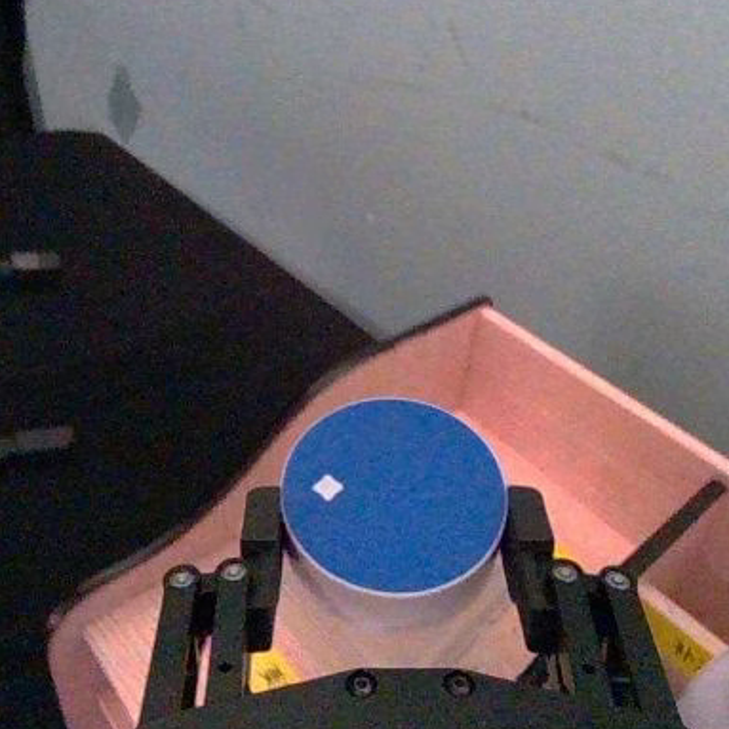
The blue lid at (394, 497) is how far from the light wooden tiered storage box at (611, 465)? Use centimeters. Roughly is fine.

15 cm.

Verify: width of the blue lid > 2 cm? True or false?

True.

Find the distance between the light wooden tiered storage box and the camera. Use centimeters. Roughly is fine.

27 cm.

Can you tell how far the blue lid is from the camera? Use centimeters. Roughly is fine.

15 cm.

